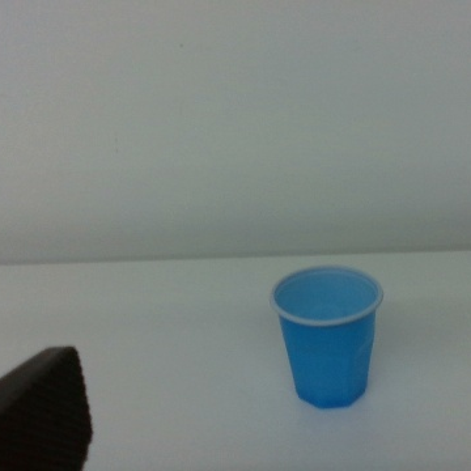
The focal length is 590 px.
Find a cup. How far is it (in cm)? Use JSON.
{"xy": [326, 335], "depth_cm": 34.3}
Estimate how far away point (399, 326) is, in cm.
46.5
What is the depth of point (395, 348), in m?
0.437
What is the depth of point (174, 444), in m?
0.361
